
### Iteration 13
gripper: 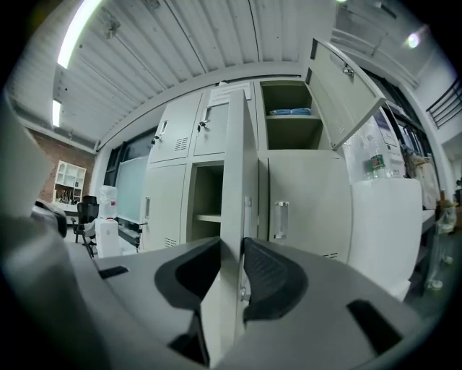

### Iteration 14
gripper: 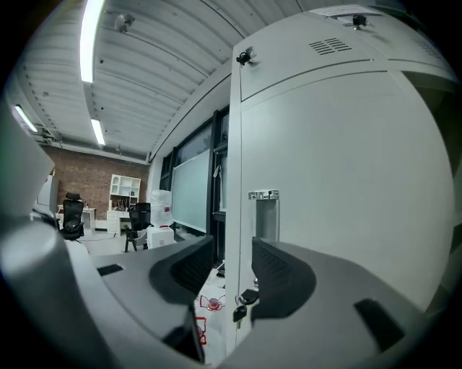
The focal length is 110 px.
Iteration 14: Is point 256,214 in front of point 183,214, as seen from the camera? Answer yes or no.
Yes.
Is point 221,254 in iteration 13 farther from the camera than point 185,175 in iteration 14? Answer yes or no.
No.
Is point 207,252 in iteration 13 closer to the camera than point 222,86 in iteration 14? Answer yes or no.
Yes.
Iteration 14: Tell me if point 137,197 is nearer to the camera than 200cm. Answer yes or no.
No.
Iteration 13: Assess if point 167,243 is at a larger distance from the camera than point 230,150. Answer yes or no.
Yes.
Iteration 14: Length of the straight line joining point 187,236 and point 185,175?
About 124.2cm.
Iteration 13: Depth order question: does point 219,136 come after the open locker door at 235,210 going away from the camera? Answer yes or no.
Yes.
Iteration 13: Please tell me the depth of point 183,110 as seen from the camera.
About 51.4cm.
